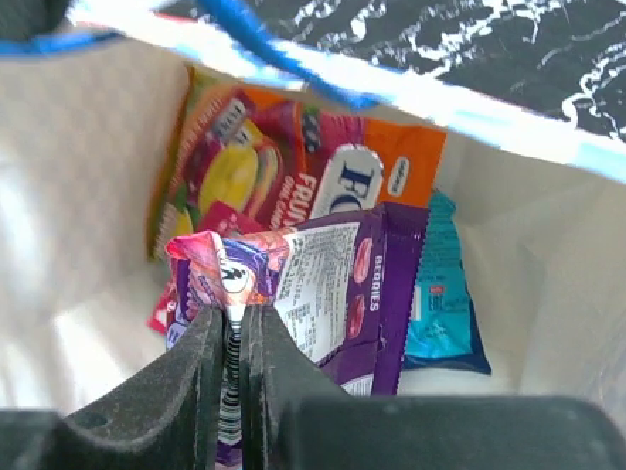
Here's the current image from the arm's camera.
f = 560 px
- From the viewpoint of this shot, is the purple packet @ (351, 282) under 10 in away? Reply YES or NO.
- YES
- How far is the spot at pixel (519, 91) from where the picture was taken? Tell me briefly.
- Roughly 21.0 in from the viewpoint.
- In terms of distance from the camera, does the spot at pixel (504, 371) exceed the spot at pixel (167, 440)? Reply YES or NO.
- YES
- Okay, the spot at pixel (366, 358) versus the spot at pixel (225, 187): which one's closer to the camera? Answer in a sentence.
- It's the spot at pixel (366, 358).
- how far apart the purple packet @ (351, 282) and the spot at pixel (366, 358)
Tell me briefly.
- About 1.2 in apart.
- Tell me the distance from the viewpoint to the spot at pixel (456, 79). Tell me briefly.
- Close to 21.4 in.
